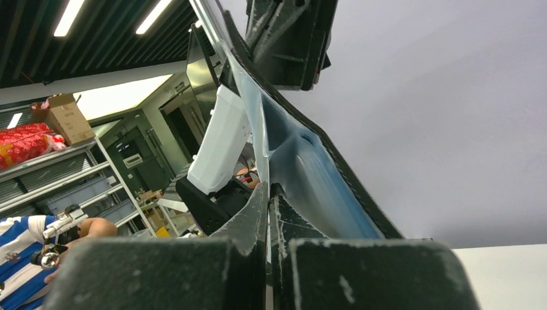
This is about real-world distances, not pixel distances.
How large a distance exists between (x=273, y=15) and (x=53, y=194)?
362.3 centimetres

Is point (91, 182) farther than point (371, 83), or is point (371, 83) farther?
point (91, 182)

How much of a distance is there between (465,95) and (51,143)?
11.320ft

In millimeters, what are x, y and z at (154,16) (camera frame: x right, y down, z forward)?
(-1290, -1529, 3036)

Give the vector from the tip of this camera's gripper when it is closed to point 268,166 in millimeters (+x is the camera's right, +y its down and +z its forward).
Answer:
(-1, -11, 6)

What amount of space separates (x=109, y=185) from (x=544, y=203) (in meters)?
3.682

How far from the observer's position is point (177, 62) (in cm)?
444.4

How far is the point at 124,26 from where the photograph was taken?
2997 millimetres

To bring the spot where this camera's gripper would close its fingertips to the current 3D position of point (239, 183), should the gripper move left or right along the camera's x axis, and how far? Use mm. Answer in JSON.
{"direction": "left", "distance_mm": 56}

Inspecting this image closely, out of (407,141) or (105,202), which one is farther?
(105,202)

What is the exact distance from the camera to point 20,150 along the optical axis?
2.611m

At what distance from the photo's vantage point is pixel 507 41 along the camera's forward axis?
0.450 meters

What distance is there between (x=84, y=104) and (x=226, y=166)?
166.47 inches

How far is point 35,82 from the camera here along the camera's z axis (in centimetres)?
309.2

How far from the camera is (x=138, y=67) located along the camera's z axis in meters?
4.024

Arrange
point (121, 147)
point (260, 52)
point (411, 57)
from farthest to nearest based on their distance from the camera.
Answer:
point (121, 147)
point (411, 57)
point (260, 52)

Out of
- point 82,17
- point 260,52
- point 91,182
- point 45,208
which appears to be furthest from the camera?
point 91,182

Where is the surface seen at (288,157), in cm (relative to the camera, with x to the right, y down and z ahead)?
(0.9, 0.1, 15.8)

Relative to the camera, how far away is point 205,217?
1.447ft

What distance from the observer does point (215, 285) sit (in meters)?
0.032

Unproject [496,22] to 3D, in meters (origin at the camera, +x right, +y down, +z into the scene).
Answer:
(0.363, -0.215, 0.448)

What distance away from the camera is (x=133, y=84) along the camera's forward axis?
4.015 m

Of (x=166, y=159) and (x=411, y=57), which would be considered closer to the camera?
(x=411, y=57)

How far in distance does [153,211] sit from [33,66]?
2.457 metres

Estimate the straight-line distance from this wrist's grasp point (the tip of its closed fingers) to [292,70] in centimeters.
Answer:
11.6

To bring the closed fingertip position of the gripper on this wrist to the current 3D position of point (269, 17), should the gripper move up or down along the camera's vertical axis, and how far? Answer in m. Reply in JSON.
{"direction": "up", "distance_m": 0.112}

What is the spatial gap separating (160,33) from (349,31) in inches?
141.59
